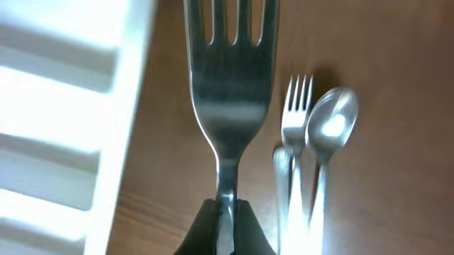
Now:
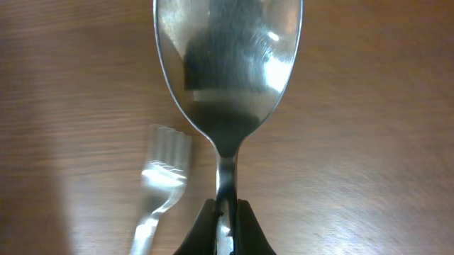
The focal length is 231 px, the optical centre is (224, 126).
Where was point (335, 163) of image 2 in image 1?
[436, 150]
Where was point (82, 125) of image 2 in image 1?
hidden
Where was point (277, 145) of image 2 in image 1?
[403, 122]
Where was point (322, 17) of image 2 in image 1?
out of view
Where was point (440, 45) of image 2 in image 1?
out of view
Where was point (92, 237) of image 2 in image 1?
hidden
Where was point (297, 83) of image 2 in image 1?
[440, 85]
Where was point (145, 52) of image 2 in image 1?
[344, 15]
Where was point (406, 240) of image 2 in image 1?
out of view
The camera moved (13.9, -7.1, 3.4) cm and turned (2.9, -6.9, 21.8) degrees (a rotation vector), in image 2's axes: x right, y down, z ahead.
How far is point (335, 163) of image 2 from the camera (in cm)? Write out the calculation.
Match in image 1: (436, 150)
Lens distortion: small
Without the rotation = (436, 150) rotated by (-2.9, 6.9, -21.8) degrees = (488, 69)
Parallax in x = 488 - 335 = 153 px
Pixels from centre = 488 - 224 = 264 px
Depth = (focal length * move right - pixels from centre * move ahead) / parallax = (231 * 13.9 - 264 * 3.4) / 153 = (3210.9 - 897.6) / 153 = 2313.3 / 153 = 15.1 cm
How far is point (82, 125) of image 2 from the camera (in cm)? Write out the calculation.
Match in image 1: hidden, so can't triangulate
Estimated depth ≈ 17.2 cm
